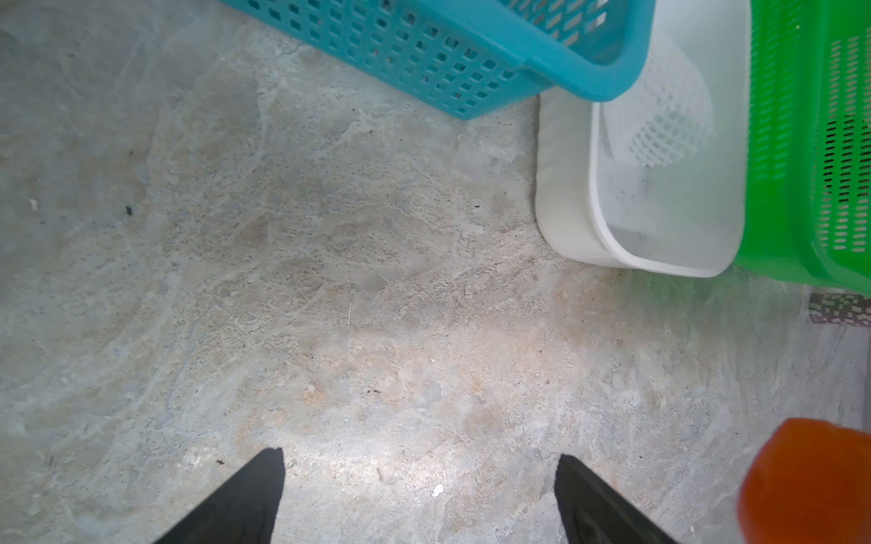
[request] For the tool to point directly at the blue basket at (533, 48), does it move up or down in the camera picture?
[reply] Up.
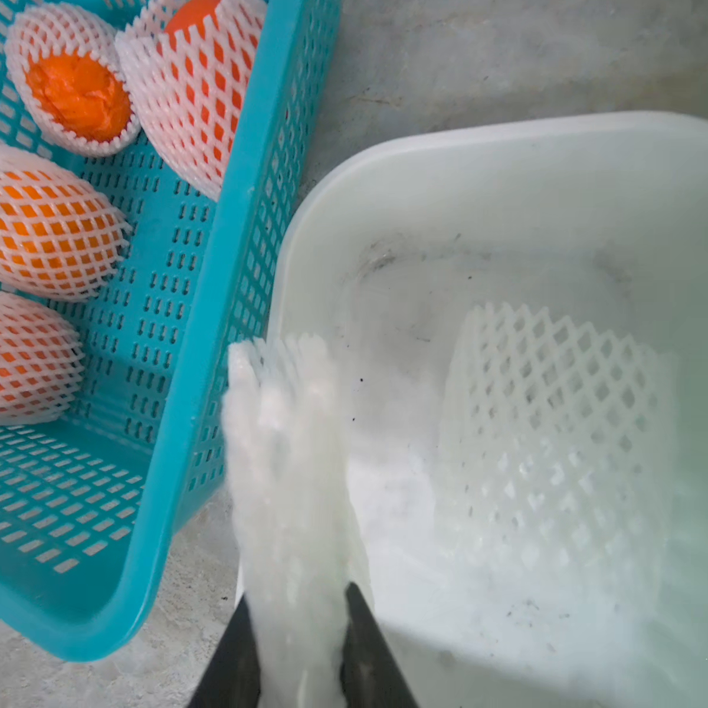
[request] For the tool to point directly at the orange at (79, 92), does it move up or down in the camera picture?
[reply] Up.
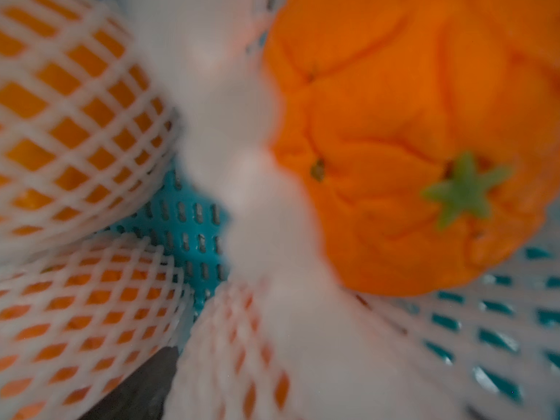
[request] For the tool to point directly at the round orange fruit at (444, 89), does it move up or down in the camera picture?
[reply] Up.
